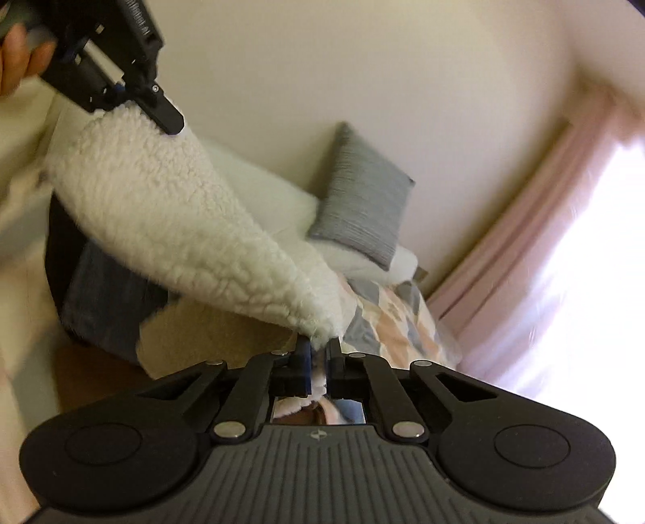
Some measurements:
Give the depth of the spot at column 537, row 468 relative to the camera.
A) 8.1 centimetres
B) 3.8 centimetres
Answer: B
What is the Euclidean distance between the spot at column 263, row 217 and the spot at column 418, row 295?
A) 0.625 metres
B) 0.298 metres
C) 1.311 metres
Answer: A
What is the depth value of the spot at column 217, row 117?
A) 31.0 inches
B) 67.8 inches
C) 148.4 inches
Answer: A
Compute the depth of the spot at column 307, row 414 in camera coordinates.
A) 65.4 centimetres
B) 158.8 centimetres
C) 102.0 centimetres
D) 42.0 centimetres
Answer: D
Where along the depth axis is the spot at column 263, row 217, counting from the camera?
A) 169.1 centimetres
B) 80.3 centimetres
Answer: B
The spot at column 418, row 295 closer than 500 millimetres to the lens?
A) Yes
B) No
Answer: B
